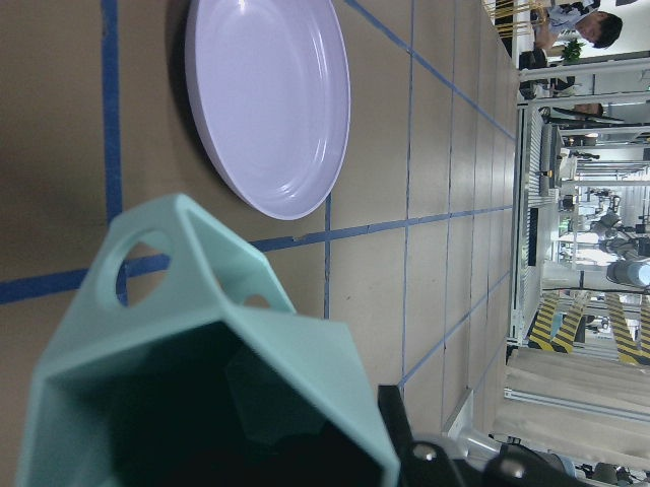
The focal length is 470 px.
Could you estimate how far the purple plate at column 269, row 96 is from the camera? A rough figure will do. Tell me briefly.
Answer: I'd estimate 36 cm.
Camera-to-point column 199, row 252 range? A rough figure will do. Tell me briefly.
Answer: Depth: 13 cm.
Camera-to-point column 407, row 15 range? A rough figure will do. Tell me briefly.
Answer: About 64 cm.
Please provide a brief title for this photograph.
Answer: Robot workspace with gridded tabletop
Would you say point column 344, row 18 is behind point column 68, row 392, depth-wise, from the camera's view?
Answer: yes
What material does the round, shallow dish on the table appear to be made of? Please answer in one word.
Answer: Plastic
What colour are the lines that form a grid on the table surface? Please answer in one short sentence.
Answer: The lines on the table surface are blue.
